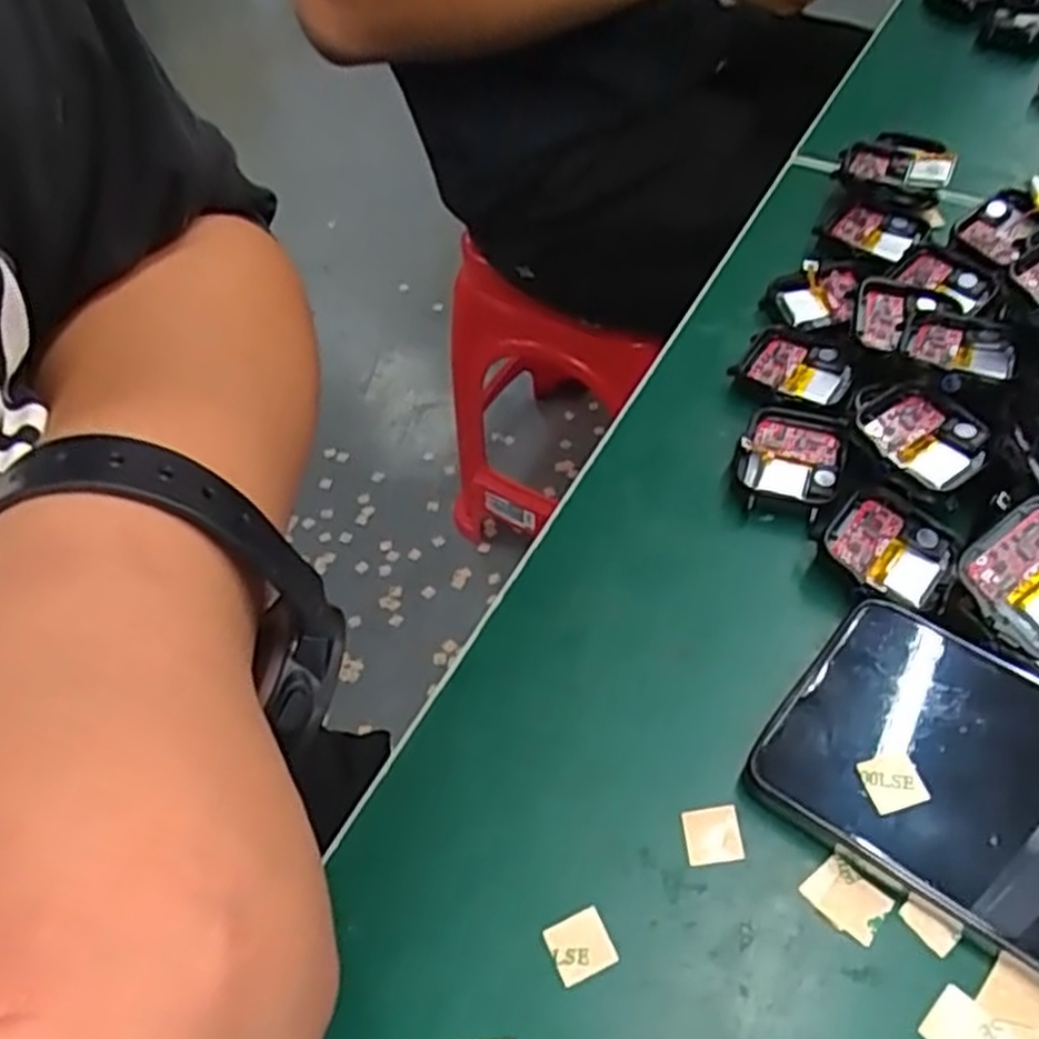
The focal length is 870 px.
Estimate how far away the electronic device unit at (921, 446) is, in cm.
29.4
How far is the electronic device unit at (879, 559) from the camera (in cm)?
28.5
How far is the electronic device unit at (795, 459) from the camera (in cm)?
31.4
